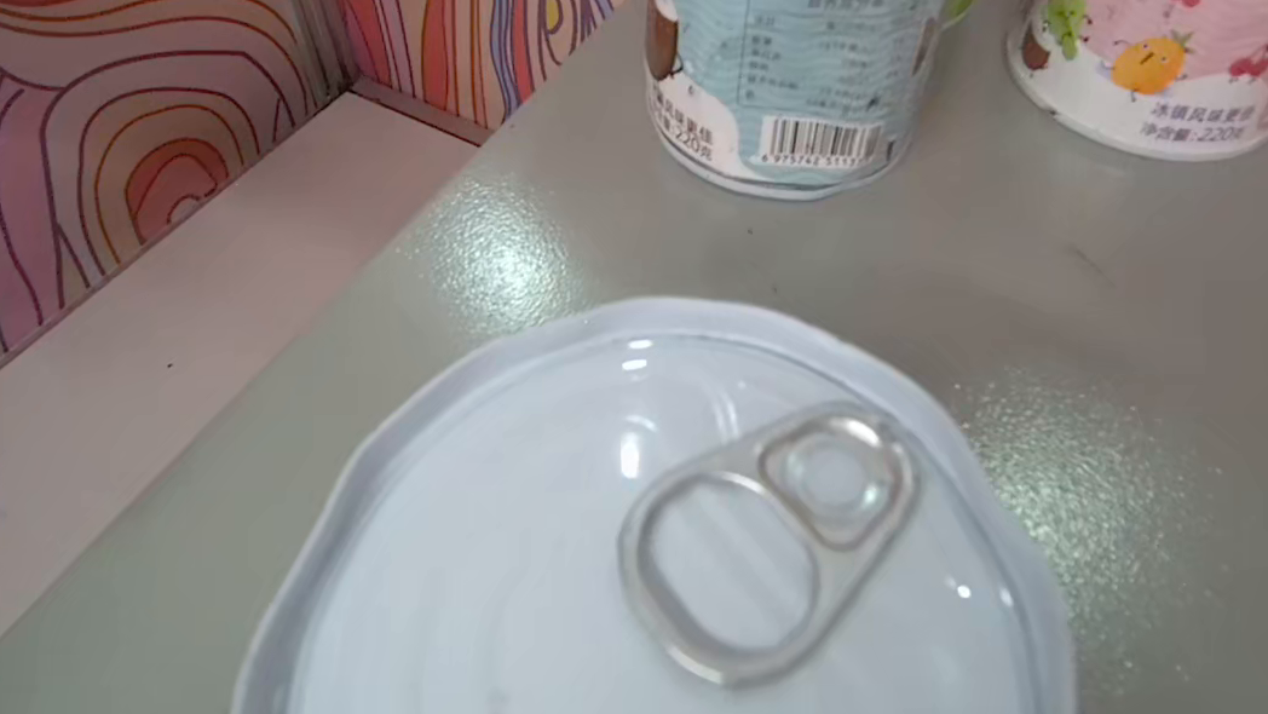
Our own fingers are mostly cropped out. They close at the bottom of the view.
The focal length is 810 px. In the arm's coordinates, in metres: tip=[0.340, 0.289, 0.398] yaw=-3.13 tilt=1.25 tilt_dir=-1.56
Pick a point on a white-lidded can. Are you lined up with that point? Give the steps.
White-lidded can: pixel (655, 706)
Where the gripper would land if lowered straight down: (641, 711)
Gap right in the image ≈ 0.001 m
Gap up in the image ≈ -0.008 m
Image right, in the arm's axes = (cos(yaw), sin(yaw)) = (cos(-3.13), sin(-3.13)) = (-1.000, -0.012)
Image up, in the arm's axes = (-sin(yaw), cos(yaw)) = (0.012, -1.000)
Move = gap right × image right + gap up × image up = 0.001 × (-1.000, -0.012) + (-0.008) × (0.012, -1.000) = (-0.001, 0.008) m
New position = tip + move = (0.340, 0.289) + (-0.001, 0.008) = (0.339, 0.297) m
Length of the move = √((-0.001)² + 0.008²) = 0.008 m
Lined up (within 0.02 m)? 0.008 < 0.02, so yes
